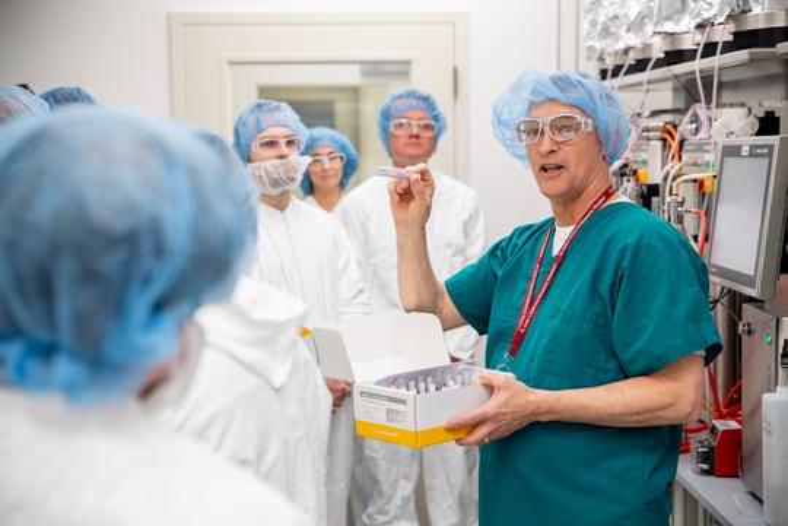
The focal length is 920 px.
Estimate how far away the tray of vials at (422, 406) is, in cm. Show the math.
Edges: (354, 419), (490, 395)
True size ≈ 23.4 cm
Size in pixels = sqrt((490 - 354)^2 + (419 - 395)^2) = 138 px
Depth = focal length * true size / size in pixels = 920 * 23.4 / 138 = 156.0 cm
